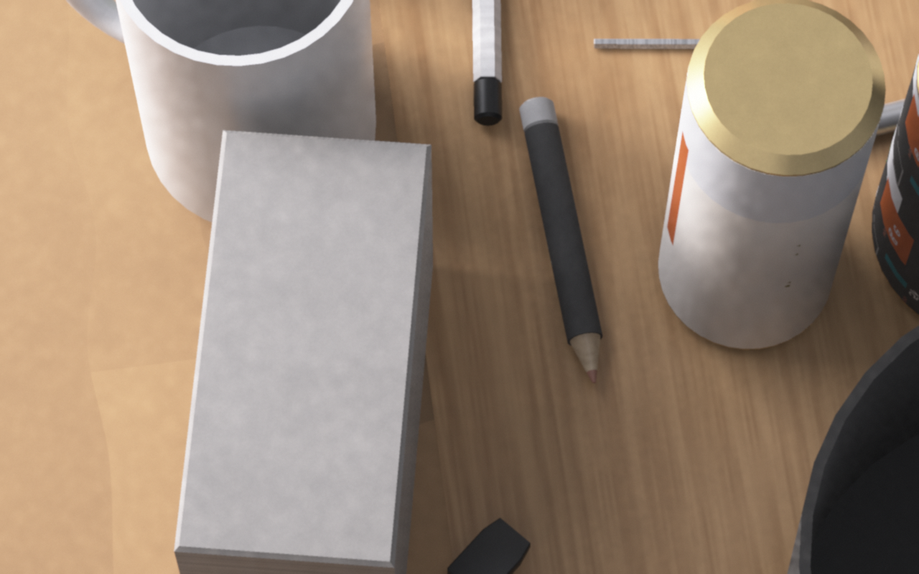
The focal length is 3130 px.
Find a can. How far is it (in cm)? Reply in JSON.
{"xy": [767, 170], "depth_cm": 82.6}
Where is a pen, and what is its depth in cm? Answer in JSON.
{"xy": [562, 231], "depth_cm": 95.0}
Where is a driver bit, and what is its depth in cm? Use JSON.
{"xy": [645, 43], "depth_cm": 98.3}
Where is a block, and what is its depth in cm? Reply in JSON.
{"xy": [309, 359], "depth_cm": 85.0}
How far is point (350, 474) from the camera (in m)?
0.838
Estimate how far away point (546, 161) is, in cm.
95.9
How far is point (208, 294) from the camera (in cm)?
85.8
